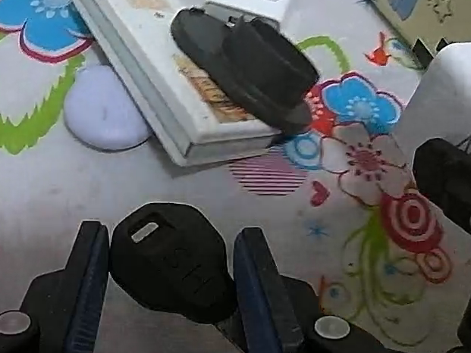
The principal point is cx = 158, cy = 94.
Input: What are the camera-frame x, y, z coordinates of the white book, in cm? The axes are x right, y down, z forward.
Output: (-0.2, -2.2, 17.4)
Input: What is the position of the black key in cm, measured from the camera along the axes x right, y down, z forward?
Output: (0.1, 3.9, 11.7)
